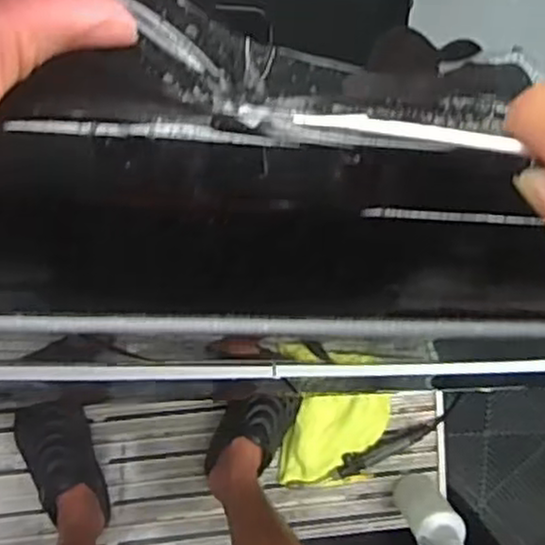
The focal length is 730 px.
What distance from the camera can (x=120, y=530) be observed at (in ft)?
4.500

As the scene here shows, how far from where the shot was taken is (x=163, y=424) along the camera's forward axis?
4.558 feet

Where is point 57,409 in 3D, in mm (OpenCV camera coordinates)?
(-381, 243, 1292)

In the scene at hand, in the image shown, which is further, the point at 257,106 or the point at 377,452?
the point at 377,452

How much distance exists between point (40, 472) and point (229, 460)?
0.335 m

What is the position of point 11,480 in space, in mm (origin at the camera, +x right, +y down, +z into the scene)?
(-482, 383, 1345)

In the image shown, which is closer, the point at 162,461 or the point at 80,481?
the point at 80,481

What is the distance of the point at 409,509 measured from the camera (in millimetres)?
1365

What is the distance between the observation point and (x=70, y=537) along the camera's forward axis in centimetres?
115.1

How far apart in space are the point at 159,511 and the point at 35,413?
308 mm

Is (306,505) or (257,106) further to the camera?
(306,505)

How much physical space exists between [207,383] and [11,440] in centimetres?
37.1

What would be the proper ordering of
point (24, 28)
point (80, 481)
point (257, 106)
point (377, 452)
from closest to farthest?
point (24, 28)
point (257, 106)
point (80, 481)
point (377, 452)

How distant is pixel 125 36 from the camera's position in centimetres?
17.8

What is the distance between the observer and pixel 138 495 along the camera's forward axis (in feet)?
4.518

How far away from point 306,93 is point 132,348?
4.009 ft

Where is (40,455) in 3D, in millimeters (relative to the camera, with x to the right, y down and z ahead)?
(-410, 322, 1284)

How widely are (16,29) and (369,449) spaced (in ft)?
4.256

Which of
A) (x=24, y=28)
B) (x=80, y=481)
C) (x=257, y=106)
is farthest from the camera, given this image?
(x=80, y=481)

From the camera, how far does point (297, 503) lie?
1419 millimetres

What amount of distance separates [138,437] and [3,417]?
247 mm

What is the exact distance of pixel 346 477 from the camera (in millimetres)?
1386

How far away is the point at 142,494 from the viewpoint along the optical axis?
1381 mm
